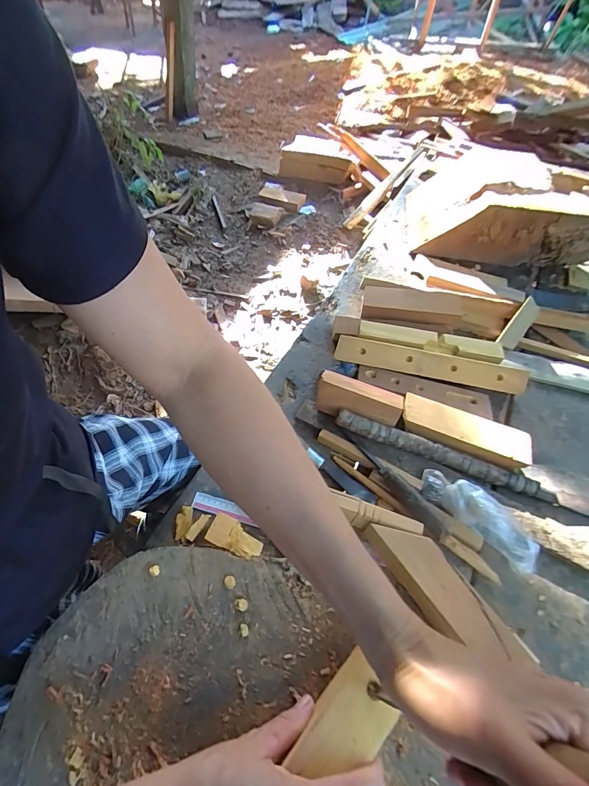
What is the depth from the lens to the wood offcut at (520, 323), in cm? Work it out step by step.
Edge pixels: (535, 302), (502, 348)
Real span parallel to the image plane ≈ 12.7 cm
Span in pixels = √((535 − 502)² + (348 − 302)²) = 57 px
Focal length ≈ 380 px
Depth = focal length × real span / span in pixels = 380 × 12.7 / 57 = 84.7 cm
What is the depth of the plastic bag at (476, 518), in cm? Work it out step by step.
Edge pixels: (424, 470), (537, 559)
Real span parallel to the image plane ≈ 22.8 cm
Span in pixels = √((537 − 424)² + (559 − 470)²) = 144 px
Depth = focal length × real span / span in pixels = 380 × 22.8 / 144 = 60.2 cm
